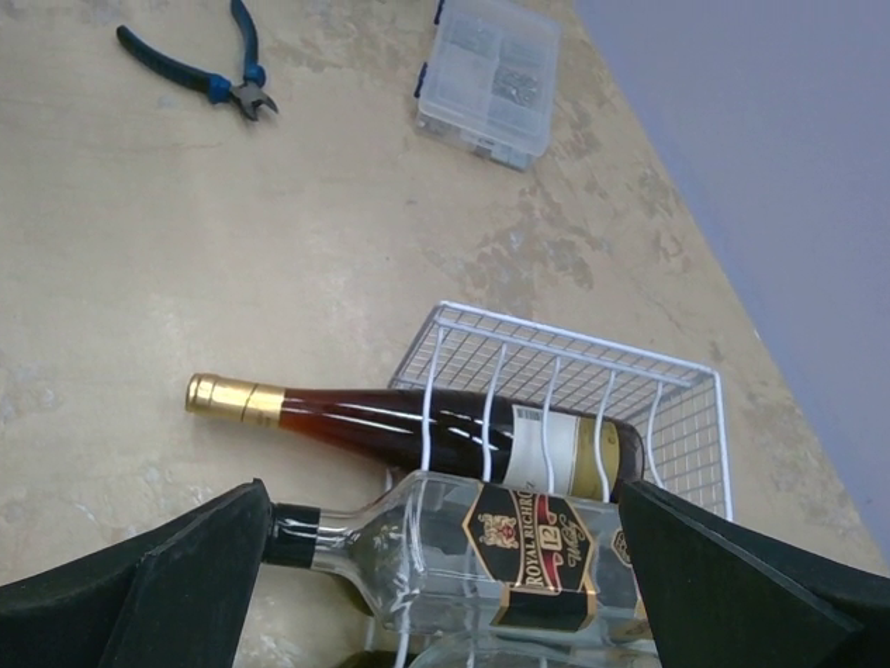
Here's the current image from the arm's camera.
Question: Output the position of the bottle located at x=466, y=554 minus the position of the fingertips, along camera axes x right, y down, z forward, in centimetres.
Answer: [0.8, 6.1, 13.7]

